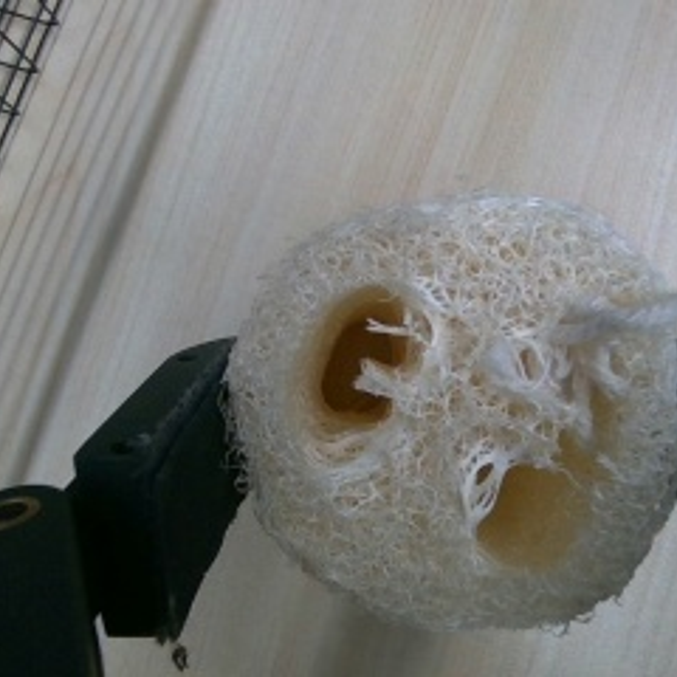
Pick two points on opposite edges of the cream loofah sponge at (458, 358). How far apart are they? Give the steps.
Actual size ≈ 5.7 cm
Opposite edges: (455, 199), (464, 627)
Size in the image = sqrt((464 - 455)^2 + (627 - 199)^2) = 428 px
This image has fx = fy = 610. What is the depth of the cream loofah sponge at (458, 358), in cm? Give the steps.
Depth = focal length * actual size / size in the image = 610 * 5.7 / 428 = 8.1 cm
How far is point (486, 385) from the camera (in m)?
0.079
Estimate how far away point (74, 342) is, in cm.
15.6
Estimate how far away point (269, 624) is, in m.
0.152
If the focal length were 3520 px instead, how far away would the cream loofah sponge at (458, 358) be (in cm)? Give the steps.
Depth = focal length * actual size / size in the image = 3520 * 5.7 / 428 = 46.9 cm
